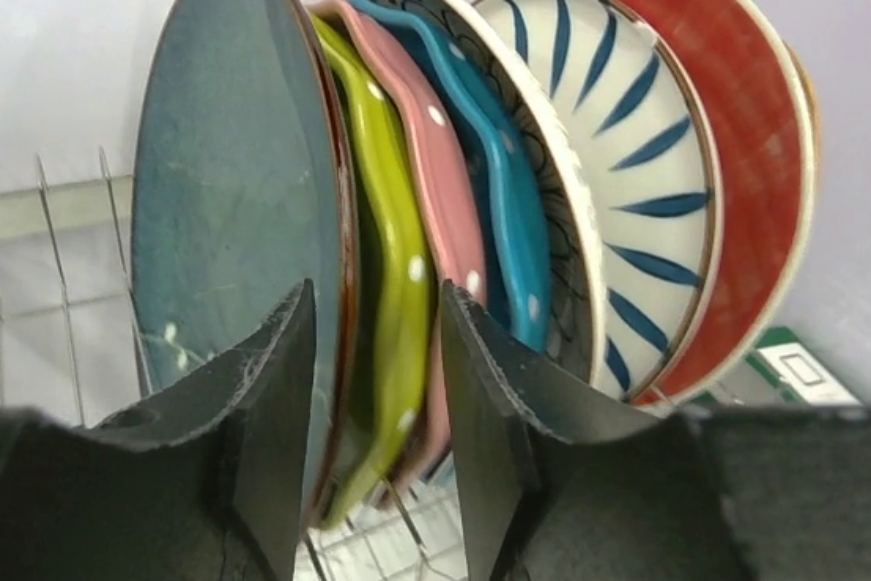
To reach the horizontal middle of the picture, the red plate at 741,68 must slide left.
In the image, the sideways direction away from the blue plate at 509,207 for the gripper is left.
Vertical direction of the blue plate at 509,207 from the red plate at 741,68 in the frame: down
